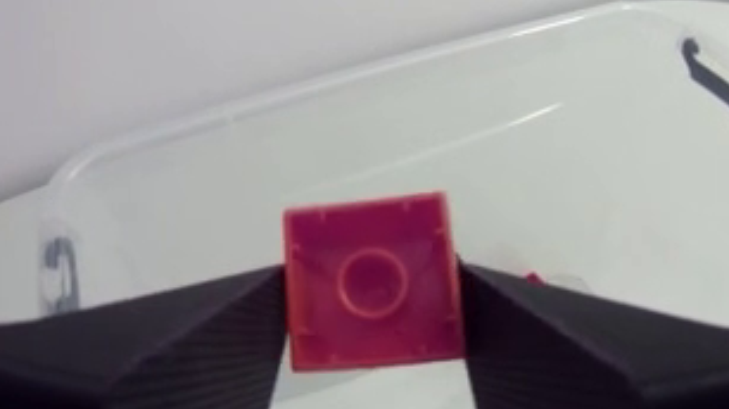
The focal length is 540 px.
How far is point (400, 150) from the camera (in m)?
0.214
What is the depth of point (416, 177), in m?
0.224
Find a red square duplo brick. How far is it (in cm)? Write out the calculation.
Location: (371, 260)
Opposite edges: (362, 202), (379, 365)
Span in pixels = sqrt((379 - 362)^2 + (365 - 202)^2) = 164 px
Physical span ≈ 3.1 cm
Distance = focal length * physical span / span in pixels = 540 * 3.1 / 164 = 10.2 cm
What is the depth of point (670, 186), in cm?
25.1
